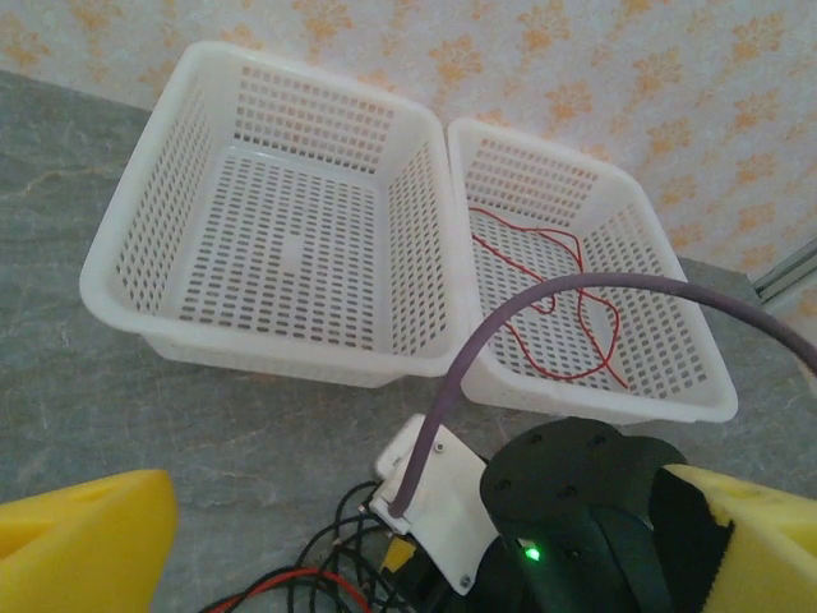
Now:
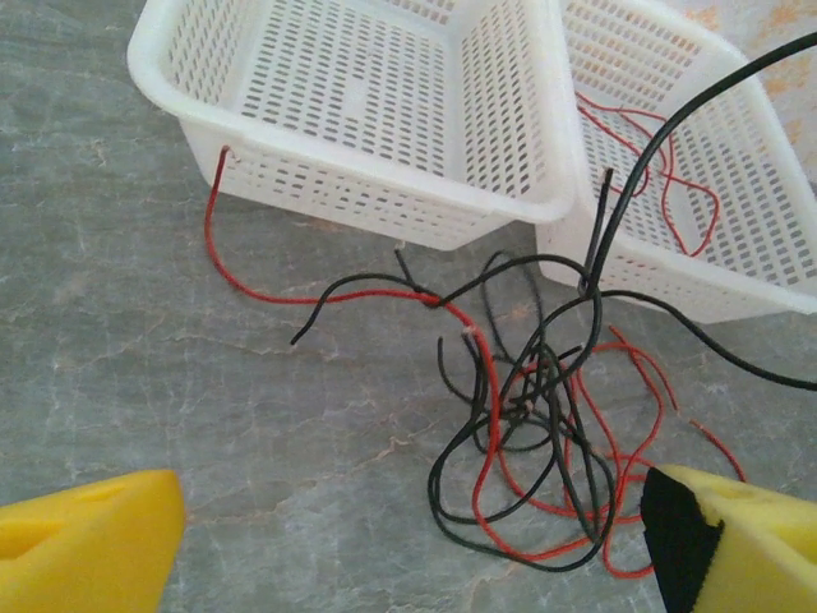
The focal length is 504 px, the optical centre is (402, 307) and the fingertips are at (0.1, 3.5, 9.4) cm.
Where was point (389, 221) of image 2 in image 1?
[314, 376]
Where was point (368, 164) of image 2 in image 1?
[286, 346]
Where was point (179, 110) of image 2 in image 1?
[122, 325]
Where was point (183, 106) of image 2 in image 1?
[126, 321]
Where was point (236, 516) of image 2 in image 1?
out of view
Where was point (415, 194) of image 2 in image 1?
[325, 365]
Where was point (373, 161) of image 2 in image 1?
[290, 343]
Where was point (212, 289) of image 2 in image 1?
[161, 450]
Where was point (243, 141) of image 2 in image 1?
[176, 343]
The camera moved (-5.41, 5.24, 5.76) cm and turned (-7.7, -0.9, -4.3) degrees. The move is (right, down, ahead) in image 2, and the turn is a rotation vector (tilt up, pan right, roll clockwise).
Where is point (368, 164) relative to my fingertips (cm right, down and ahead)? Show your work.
Match in image 1: (286, 346)
Lens distortion: small
Without the rotation = (286, 346) rotated by (7.7, 0.9, 4.3) degrees = (294, 270)
Parallax in y = 270 - 164 = 106 px
Pixels from centre = 270 - 307 = -37 px
Depth = (focal length * move down - pixels from centre * move ahead) / parallax = (504 * 5.24 - (-37) * 5.76) / 106 = (2640.96 - (-213.12)) / 106 = 2854.08 / 106 = 26.9 cm
Right of the camera = (x - centre x) * depth / focal length = (368 - 402) * 26.9 / 504 = -1.8 cm
Down from the camera = (y - centre y) * depth / focal length = (164 - 307) * 26.9 / 504 = -7.6 cm
Offset = (right, down, depth) - fingertips = (-1.8, -7.6, 26.9) - (0.1, 3.5, 9.4) = (-1.9, -11.1, 17.5) cm
If I closed now, would that point be between the fingertips? no
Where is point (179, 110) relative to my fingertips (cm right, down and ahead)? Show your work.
Match in image 1: (122, 325)
Lens distortion: small
Without the rotation = (122, 325) rotated by (7.7, 0.9, 4.3) degrees = (132, 237)
Parallax in y = 237 - 110 = 127 px
Pixels from centre = 237 - 307 = -70 px
Depth = (focal length * move down - pixels from centre * move ahead) / parallax = (504 * 5.24 - (-70) * 5.76) / 127 = (2640.96 - (-403.2)) / 127 = 3044.16 / 127 = 24.0 cm
Right of the camera: about -10.7 cm
Down from the camera: about -9.5 cm
Offset = (right, down, depth) - fingertips = (-10.7, -9.5, 24.0) - (0.1, 3.5, 9.4) = (-10.8, -13.0, 14.6) cm
If I closed now, would that point be between the fingertips? no
